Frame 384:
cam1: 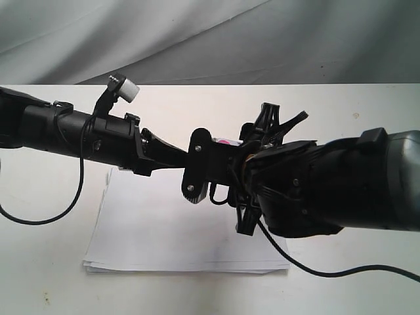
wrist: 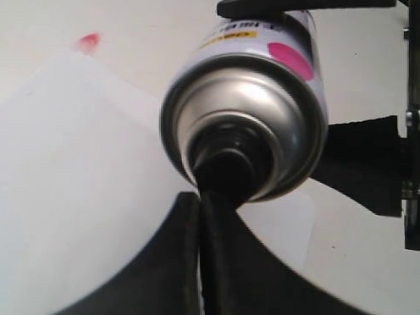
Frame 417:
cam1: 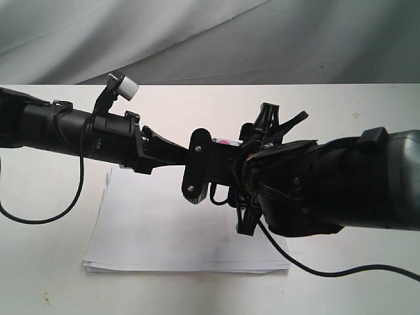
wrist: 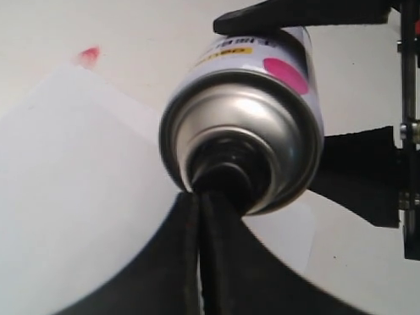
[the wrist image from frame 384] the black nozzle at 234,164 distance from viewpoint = 12.7 cm
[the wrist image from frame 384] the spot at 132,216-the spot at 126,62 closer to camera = The spot at 132,216
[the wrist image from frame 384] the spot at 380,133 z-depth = 20.2 cm
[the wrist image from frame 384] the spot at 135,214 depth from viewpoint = 26.4 cm
